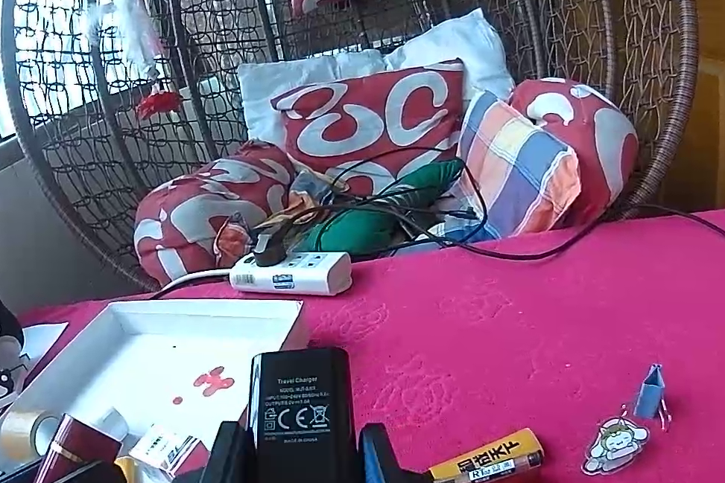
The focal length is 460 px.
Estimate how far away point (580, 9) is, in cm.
50.1
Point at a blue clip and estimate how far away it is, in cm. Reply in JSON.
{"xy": [649, 392], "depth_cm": 20.2}
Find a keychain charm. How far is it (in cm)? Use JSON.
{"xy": [615, 444], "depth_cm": 19.3}
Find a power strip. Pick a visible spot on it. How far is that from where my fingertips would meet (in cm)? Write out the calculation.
Where the fingertips would meet: pixel (308, 437), depth ~ 12.9 cm
Power strip: pixel (291, 272), depth ~ 42.7 cm
Forward = object depth - fingertip depth = 42.7 - 12.9 = 29.8 cm
Right of the fingertips ~ -1.3 cm
Down from the fingertips ~ -7.2 cm
Total distance = sqrt(forward**2 + right**2 + down**2) = sqrt(29.8**2 + (-1.3)**2 + (-7.2)**2) = 30.7 cm
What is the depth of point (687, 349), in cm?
23.2
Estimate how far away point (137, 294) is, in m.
0.543
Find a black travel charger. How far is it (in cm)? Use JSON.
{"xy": [300, 418], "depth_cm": 11.7}
